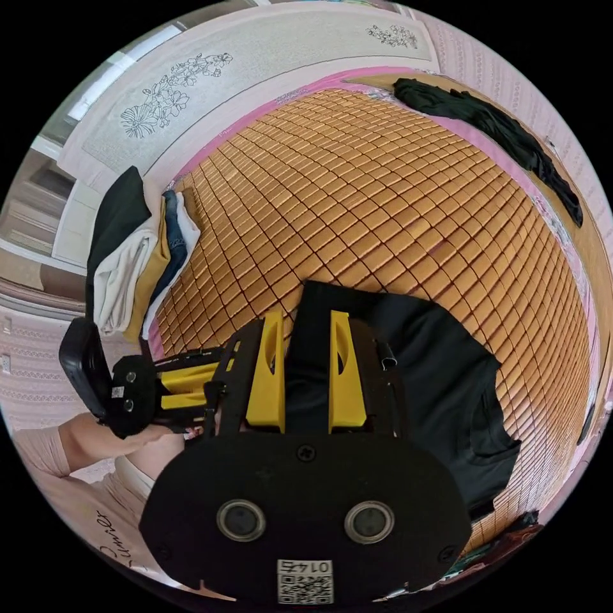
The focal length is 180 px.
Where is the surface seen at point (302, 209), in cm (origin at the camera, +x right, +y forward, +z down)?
(-1.0, 30.3, -19.3)

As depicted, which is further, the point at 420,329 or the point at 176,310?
the point at 176,310

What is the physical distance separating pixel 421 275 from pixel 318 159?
33.9 centimetres

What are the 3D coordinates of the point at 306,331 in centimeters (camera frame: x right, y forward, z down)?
(-0.1, 26.6, 2.7)

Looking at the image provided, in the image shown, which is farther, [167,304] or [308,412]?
[167,304]

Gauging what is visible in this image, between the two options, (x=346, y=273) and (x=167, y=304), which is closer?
(x=346, y=273)

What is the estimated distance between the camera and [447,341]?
204 mm

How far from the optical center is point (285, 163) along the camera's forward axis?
344 millimetres

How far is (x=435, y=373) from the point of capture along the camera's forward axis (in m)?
0.203

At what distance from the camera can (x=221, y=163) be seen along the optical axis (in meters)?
0.433

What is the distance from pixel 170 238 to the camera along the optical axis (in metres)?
0.329

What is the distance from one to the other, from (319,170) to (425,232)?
0.251 meters

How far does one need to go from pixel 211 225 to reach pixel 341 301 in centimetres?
36.9

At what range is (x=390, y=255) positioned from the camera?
0.246 m

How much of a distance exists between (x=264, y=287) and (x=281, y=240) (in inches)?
3.56

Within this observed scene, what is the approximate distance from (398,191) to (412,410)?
0.358 meters

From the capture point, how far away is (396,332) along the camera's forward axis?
227 mm

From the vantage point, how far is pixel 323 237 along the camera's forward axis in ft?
0.924

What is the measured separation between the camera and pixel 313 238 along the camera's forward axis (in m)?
0.286

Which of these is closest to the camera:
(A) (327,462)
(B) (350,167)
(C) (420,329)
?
(A) (327,462)

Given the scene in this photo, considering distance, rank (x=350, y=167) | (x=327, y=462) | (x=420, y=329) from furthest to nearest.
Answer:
(x=350, y=167), (x=420, y=329), (x=327, y=462)

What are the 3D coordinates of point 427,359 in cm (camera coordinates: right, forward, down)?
(16.5, 21.0, 6.3)

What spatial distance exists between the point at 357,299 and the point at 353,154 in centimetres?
33.0
